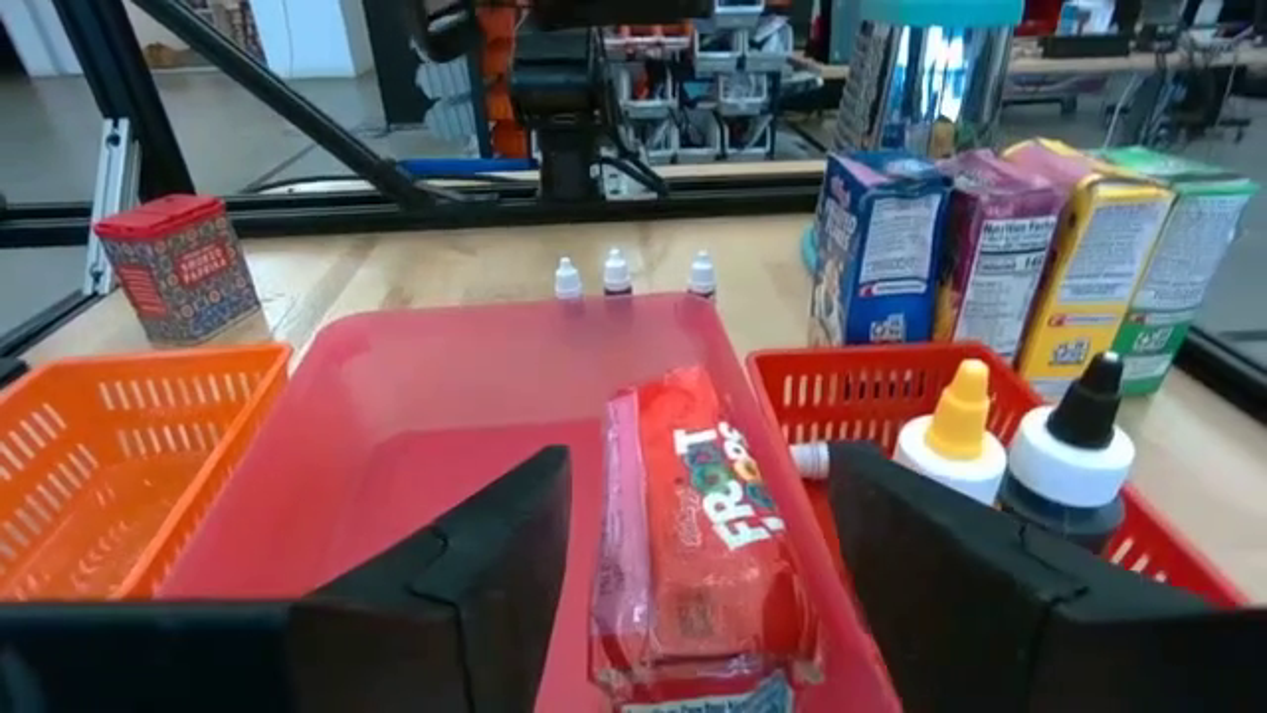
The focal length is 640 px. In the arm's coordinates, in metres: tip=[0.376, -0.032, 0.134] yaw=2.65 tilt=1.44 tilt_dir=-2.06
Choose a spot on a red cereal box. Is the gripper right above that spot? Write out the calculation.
Red cereal box: at (705, 525)
Where the gripper would land: (698, 510)
Offset right in the image ~ 0.001 m
Offset up in the image ~ -0.003 m
Image right, in the arm's axes = (cos(yaw), sin(yaw)) = (cos(2.65), sin(2.65)) = (-0.882, 0.472)
Image up, in the arm's axes = (-sin(yaw), cos(yaw)) = (-0.472, -0.882)
Move = offset right * image right + offset up * image up = 0.001 * (-0.882, 0.472) + (-0.003) * (-0.472, -0.882) = (0.001, 0.003) m
Target = tip + move = (0.376, -0.032) + (0.001, 0.003) = (0.377, -0.029) m
Distance to move = sqrt(0.001**2 + 0.003**2) = 0.003 m
Lined up (within 0.02 m)? 0.003 < 0.02, so yes
